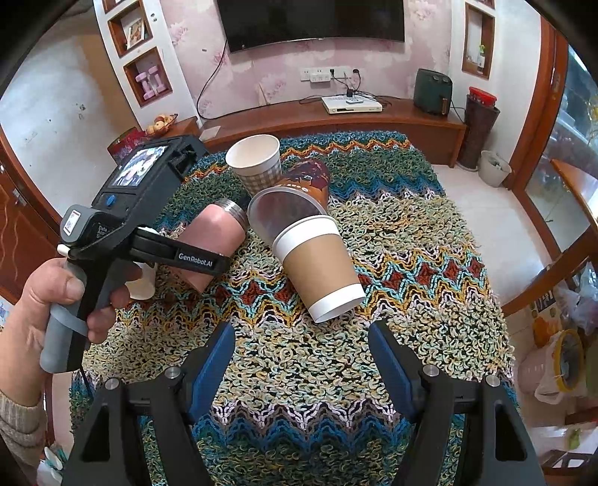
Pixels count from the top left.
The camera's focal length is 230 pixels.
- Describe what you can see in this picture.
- Several cups lie on a colourful patterned cloth in a living room, with a hand holding a gripper device on the left and a television on the far wall.
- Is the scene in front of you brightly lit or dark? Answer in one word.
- Bright
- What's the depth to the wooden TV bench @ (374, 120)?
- It's about 1045 mm away.
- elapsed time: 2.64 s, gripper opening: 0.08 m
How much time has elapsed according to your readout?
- 2.64 s
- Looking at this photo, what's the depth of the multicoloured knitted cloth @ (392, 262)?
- Roughly 249 mm from the viewpoint.
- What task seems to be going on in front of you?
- Handling cups with hand-held grippers
